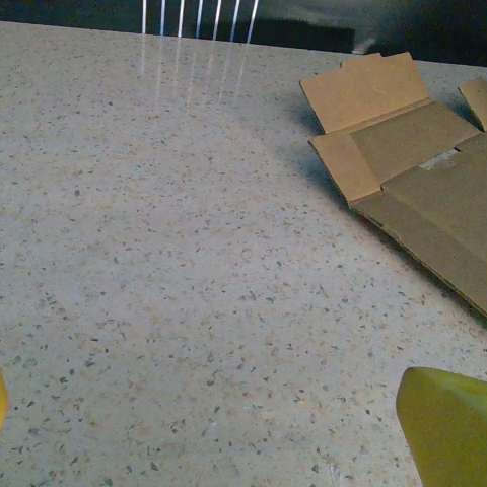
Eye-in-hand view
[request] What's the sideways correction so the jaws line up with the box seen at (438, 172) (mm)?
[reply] About 182mm to the right, I think.
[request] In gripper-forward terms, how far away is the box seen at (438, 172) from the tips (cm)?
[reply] Estimated 22.6cm.
